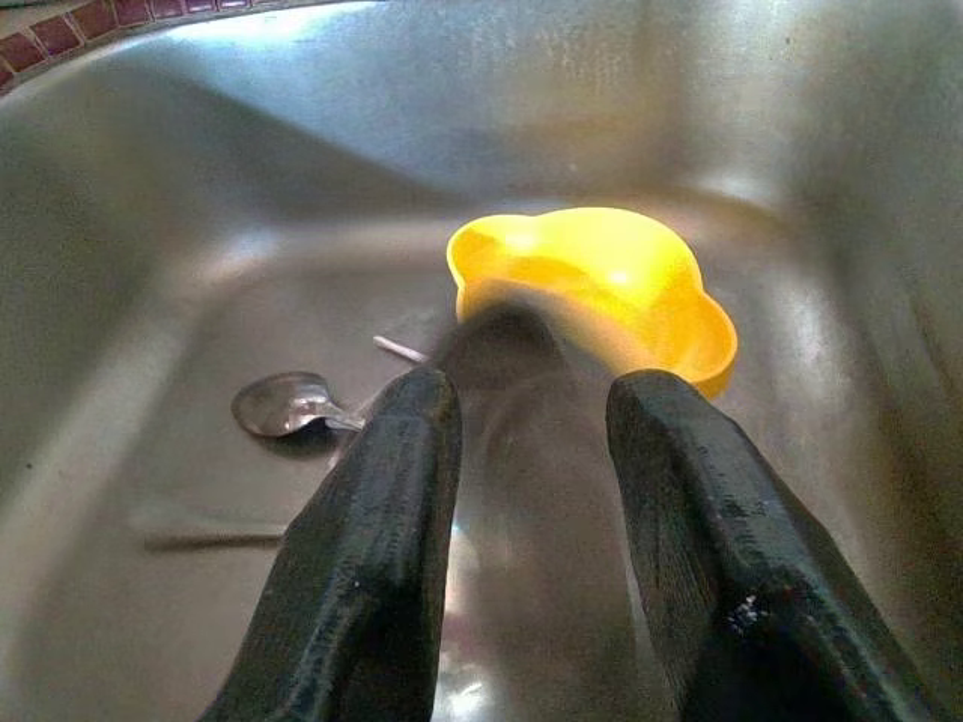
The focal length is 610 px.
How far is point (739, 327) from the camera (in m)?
0.278
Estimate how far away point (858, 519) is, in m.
0.212
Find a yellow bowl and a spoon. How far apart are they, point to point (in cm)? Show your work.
Yellow bowl: at (613, 271), depth ≈ 29.1 cm
Spoon: at (279, 405), depth ≈ 31.4 cm
Offset across the image ≈ 18.1 cm
Depth offset = 31.4 − 29.1 = 2.3 cm
Total distance = √(offset across the image² + depth offset²) = √(18.1² + 2.3²) = 18.2 cm
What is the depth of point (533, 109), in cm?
29.2
